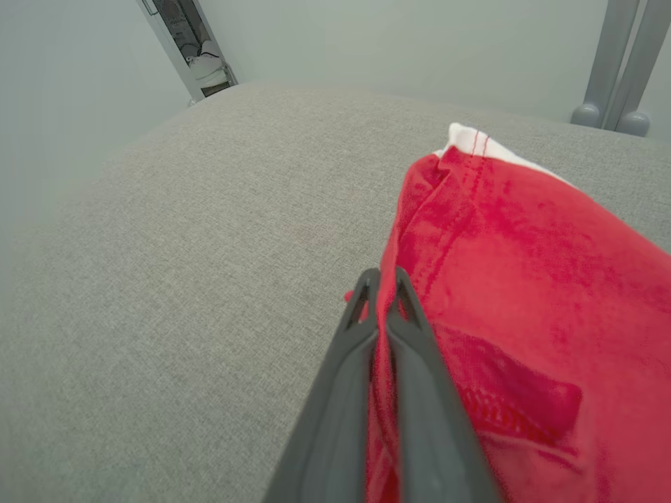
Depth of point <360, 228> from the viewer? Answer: I'd estimate 252 mm.
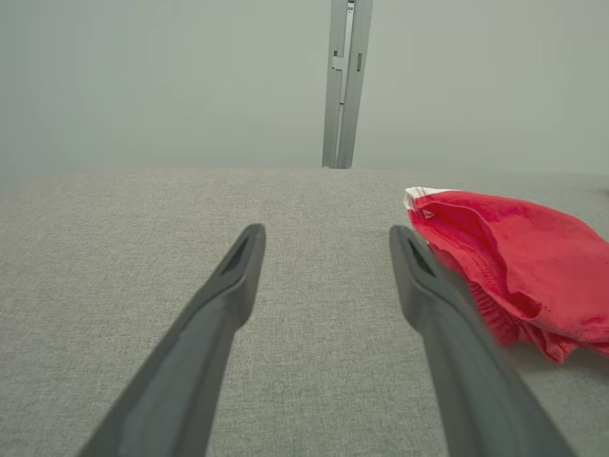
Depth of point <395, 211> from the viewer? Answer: I'd estimate 350 mm.
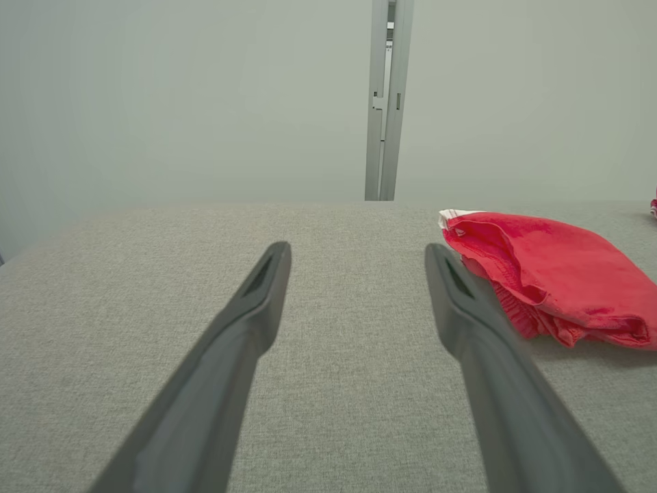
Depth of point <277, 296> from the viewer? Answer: I'd estimate 90 mm.
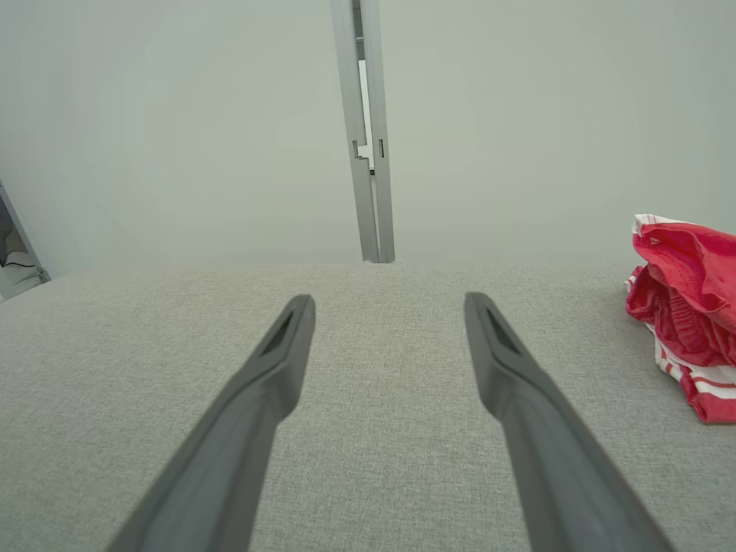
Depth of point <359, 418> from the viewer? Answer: I'd estimate 275 mm.
